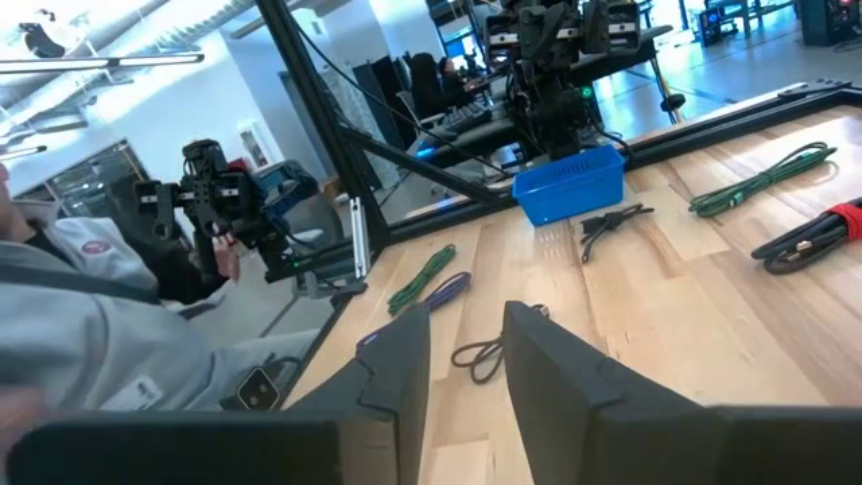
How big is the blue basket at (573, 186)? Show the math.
Physical size: about 14.1 cm
Opposite edges: (518, 202), (622, 170)
Size in pixels = sqrt((622 - 518)^2 + (202 - 170)^2) = 109 px
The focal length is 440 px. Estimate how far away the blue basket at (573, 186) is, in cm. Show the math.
Depth = focal length * physical size / size in pixels = 440 * 14.1 / 109 = 56.9 cm
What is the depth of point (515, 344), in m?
0.093
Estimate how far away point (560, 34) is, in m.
0.516
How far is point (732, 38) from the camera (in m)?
5.205
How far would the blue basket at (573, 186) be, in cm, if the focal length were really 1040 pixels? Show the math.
Depth = focal length * physical size / size in pixels = 1040 * 14.1 / 109 = 134.5 cm
